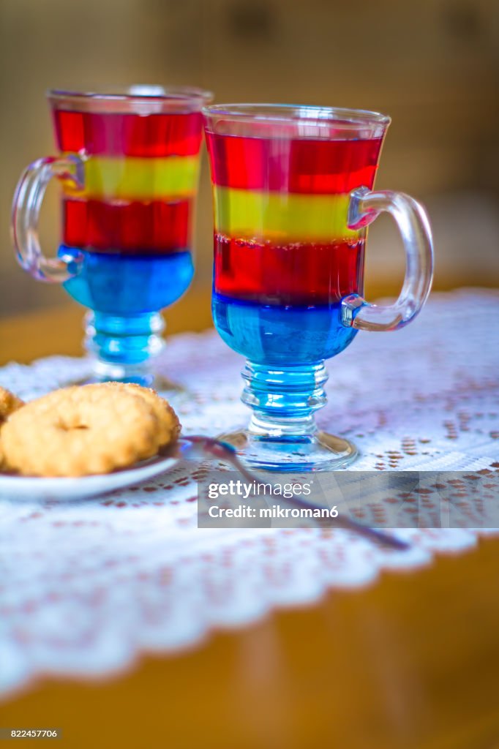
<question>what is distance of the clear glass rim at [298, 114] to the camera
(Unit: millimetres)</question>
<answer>Approximately 607 millimetres.</answer>
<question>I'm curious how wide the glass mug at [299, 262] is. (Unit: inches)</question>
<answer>About 4 inches across.</answer>
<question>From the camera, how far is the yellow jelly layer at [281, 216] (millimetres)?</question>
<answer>Roughly 595 millimetres.</answer>
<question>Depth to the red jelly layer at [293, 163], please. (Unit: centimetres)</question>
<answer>Its depth is about 59 centimetres.</answer>
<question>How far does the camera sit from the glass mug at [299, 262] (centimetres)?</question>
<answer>60 centimetres.</answer>
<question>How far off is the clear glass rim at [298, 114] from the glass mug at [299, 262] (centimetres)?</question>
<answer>Around 6 centimetres.</answer>
